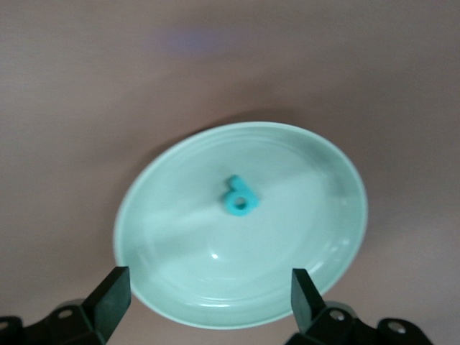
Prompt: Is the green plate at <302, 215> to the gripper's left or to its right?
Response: right

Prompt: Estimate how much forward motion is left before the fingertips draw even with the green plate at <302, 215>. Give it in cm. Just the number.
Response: 7.9

